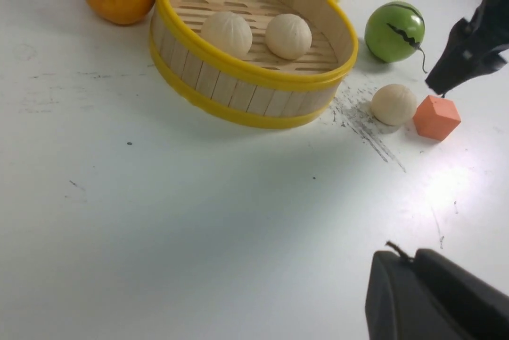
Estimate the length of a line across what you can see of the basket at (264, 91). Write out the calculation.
Actual span ≈ 20.7 cm
Edges: (155, 64), (353, 64)
Apparent span = 353 − 155 = 198 px
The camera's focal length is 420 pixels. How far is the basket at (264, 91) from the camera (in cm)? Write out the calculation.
Depth = focal length × actual span / apparent span = 420 × 20.7 / 198 = 43.9 cm
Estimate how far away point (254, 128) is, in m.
0.44
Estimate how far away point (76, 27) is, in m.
0.45
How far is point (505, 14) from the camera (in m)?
0.35
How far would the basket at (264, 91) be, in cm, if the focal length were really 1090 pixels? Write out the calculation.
Depth = focal length × actual span / apparent span = 1090 × 20.7 / 198 = 114.0 cm
